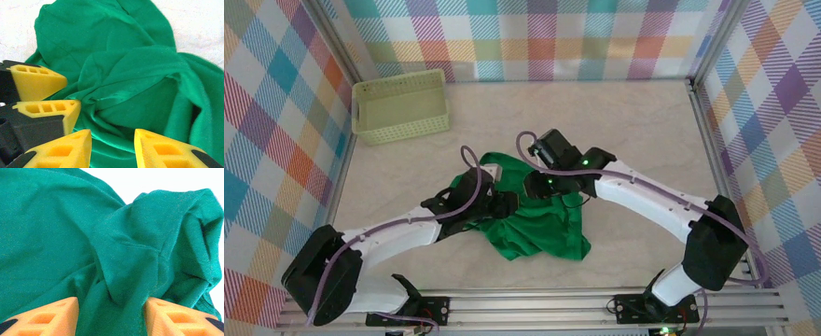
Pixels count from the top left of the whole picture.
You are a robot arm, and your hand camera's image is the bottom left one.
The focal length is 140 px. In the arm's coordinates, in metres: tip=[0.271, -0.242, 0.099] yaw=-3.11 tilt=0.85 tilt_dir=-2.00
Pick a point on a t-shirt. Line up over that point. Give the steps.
T-shirt: at (115, 273)
Spot straight below the gripper: (110, 304)
Error right in the image: about 0.004 m
Error up in the image: about 0.022 m
Image right, in the arm's axes = (cos(yaw), sin(yaw)) = (cos(-3.11), sin(-3.11)) = (-1.000, -0.032)
Image up, in the arm's axes = (-sin(yaw), cos(yaw)) = (0.032, -1.000)
Move = error right * image right + error up * image up = 0.004 * (-1.000, -0.032) + 0.022 * (0.032, -1.000) = (-0.003, -0.022) m
New position = tip + move = (0.271, -0.242) + (-0.003, -0.022) = (0.268, -0.264) m
Length of the move = sqrt((-0.003)^2 + (-0.022)^2) = 0.022 m
Already lined up (within 0.02 m)? 0.022 >= 0.02, so no
